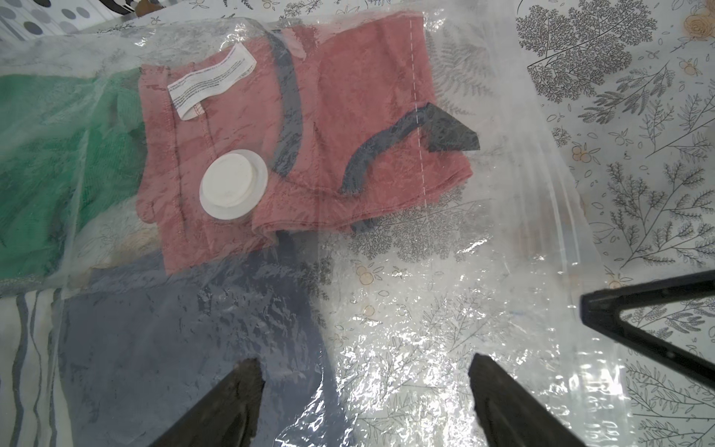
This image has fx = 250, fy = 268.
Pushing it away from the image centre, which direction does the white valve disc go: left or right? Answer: left
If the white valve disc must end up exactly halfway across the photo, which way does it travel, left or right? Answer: right
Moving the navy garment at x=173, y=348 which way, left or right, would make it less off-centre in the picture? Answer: right
